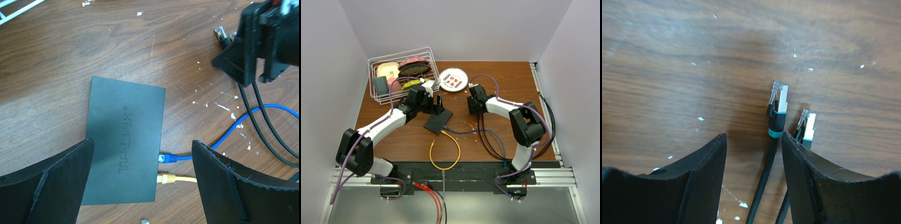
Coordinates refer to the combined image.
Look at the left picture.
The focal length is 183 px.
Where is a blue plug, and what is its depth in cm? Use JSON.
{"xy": [167, 157], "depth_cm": 26.5}
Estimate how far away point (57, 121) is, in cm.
23.2
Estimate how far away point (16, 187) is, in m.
0.063
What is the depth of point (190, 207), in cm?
29.6
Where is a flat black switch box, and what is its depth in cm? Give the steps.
Location: (122, 140)
Edge pixels: (116, 203), (128, 82)
Apparent span = sqrt((128 - 116)^2 + (203 - 82)^2) = 122 px
Actual span: about 15.6 cm
Depth = focal length * actual span / apparent span = 183 * 15.6 / 122 = 23.4 cm
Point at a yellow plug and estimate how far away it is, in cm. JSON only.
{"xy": [167, 178], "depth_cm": 26.4}
